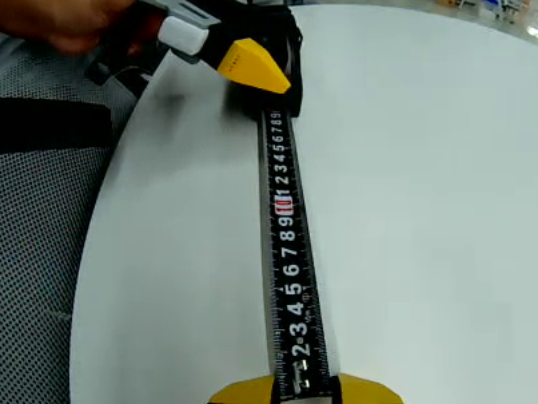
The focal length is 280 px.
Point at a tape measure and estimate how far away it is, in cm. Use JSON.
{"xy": [301, 369], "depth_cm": 10.8}
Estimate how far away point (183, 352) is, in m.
0.132
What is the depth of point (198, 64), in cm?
27.0
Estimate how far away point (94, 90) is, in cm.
21.2
